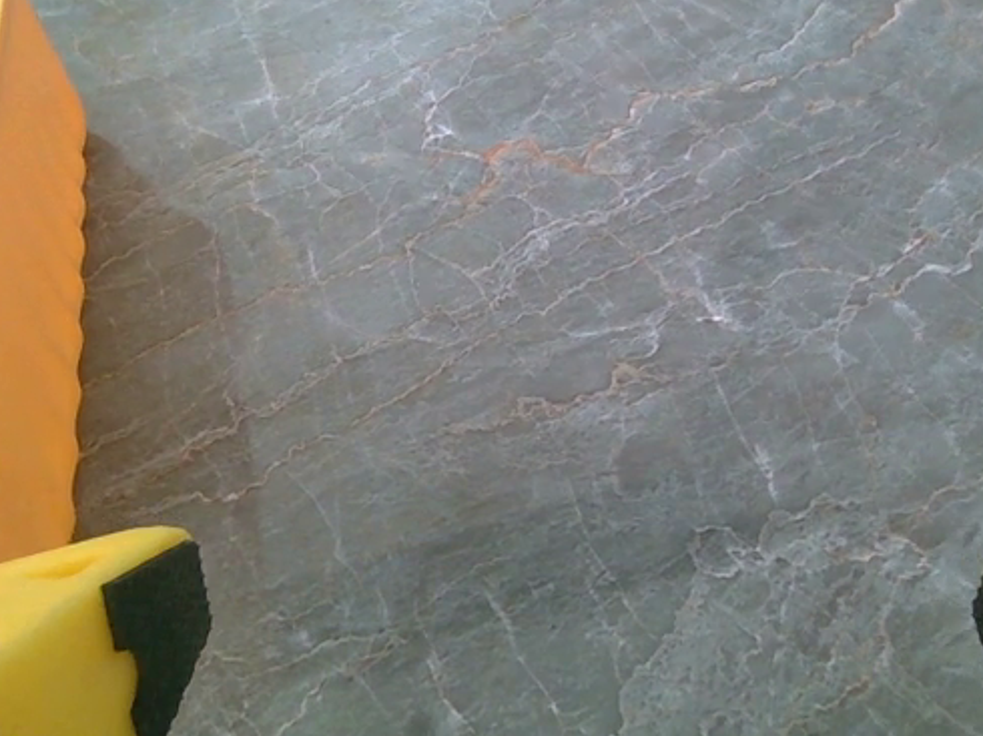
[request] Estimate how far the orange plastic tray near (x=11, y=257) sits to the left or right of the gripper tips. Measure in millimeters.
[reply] 115 mm to the left, approximately.
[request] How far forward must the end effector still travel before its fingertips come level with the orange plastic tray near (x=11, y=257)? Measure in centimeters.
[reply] Around 7.1 cm to go.
